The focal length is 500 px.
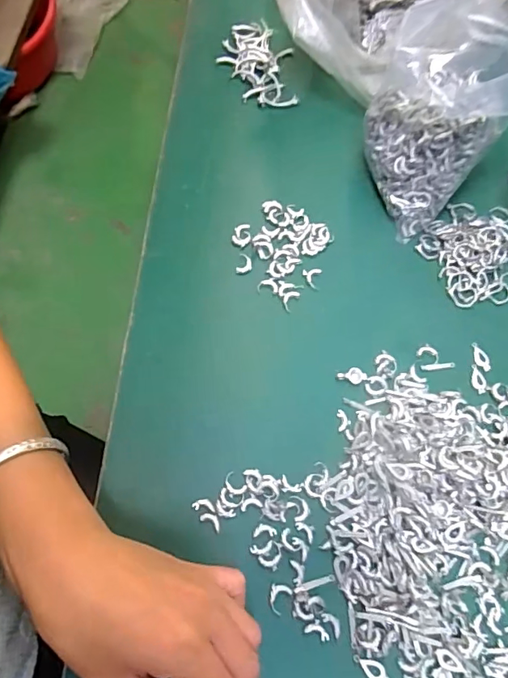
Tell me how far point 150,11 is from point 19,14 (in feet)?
1.35

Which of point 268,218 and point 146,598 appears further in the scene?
point 268,218

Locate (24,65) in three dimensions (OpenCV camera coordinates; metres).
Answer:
(-0.591, -0.704, 1.265)

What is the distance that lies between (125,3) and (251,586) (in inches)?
66.70

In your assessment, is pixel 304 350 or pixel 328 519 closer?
pixel 328 519

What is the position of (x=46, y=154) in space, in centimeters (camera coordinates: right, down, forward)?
(-53.5, -47.5, 126.3)

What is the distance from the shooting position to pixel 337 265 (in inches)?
15.08

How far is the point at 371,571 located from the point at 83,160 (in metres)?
1.25

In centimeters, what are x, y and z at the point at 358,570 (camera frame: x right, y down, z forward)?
(6.2, 13.8, 29.7)

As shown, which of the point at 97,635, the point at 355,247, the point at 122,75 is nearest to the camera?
the point at 97,635

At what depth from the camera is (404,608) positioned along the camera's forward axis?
28.8 cm

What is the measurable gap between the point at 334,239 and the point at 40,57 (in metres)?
1.24

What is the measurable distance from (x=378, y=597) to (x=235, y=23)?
48.2cm

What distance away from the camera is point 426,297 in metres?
0.38

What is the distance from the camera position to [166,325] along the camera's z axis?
13.87 inches

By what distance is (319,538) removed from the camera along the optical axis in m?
0.30

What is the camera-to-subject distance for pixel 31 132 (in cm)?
129.8

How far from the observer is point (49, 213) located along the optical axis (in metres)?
1.23

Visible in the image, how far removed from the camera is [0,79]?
1.04 metres

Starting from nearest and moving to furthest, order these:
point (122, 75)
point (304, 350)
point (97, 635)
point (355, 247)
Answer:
point (97, 635) → point (304, 350) → point (355, 247) → point (122, 75)

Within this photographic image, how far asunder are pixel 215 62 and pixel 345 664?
472 millimetres

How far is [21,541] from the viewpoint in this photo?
22.8 cm

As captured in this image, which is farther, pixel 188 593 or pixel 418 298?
pixel 418 298
